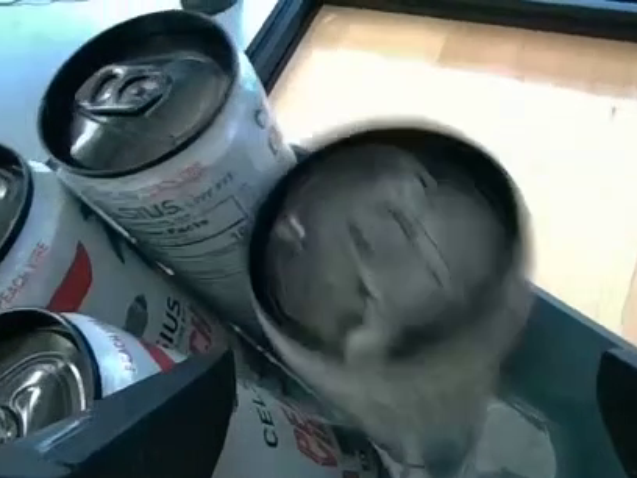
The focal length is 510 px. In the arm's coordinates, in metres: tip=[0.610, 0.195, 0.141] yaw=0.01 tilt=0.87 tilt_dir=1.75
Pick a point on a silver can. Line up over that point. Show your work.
Silver can: at (387, 297)
Where the gripper would land: (400, 374)
Offset right in the picture ~ 0.000 m
Offset up in the picture ~ 0.011 m
Picture right, in the arm's axes = (cos(yaw), sin(yaw)) = (cos(0.01), sin(0.01)) = (1.000, 0.010)
Picture up, in the arm's axes = (-sin(yaw), cos(yaw)) = (-0.010, 1.000)
Move = offset right * picture right + offset up * picture up = 0.000 * (1.000, 0.010) + 0.011 * (-0.010, 1.000) = (0.000, 0.011) m
Target = tip + move = (0.610, 0.195) + (0.000, 0.011) = (0.610, 0.206) m
Length of the move = sqrt(0.000**2 + 0.011**2) = 0.011 m
Lined up before moving (within 0.02 m)? 0.011 < 0.02, so yes
